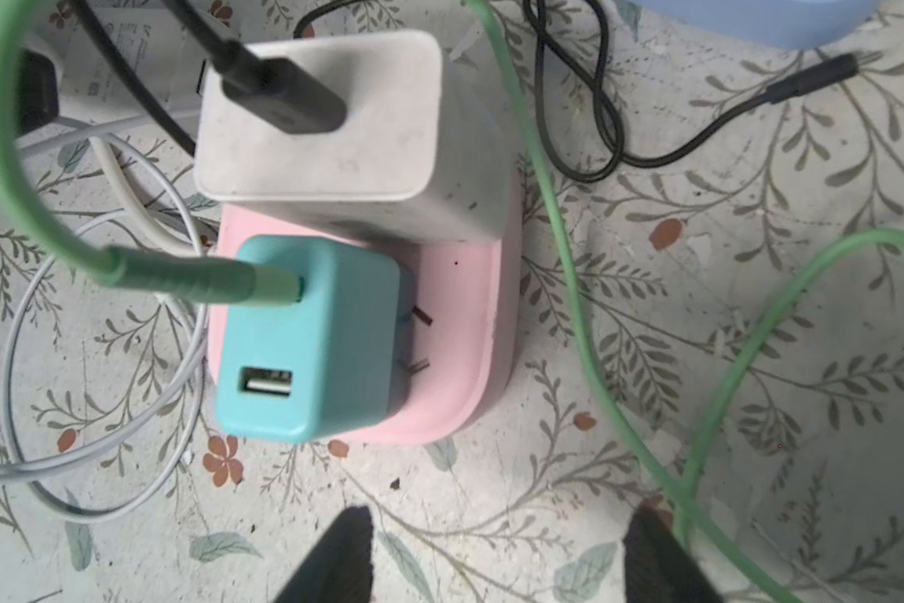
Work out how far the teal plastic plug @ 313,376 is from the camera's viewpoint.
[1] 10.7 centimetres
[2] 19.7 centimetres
1
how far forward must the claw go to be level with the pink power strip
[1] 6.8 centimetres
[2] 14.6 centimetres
1
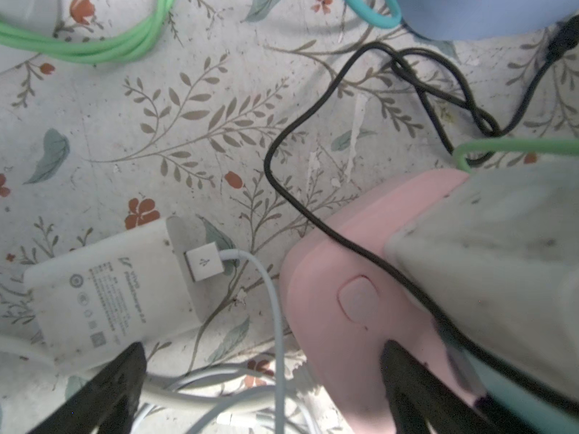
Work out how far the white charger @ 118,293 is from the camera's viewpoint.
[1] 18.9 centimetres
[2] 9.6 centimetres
2
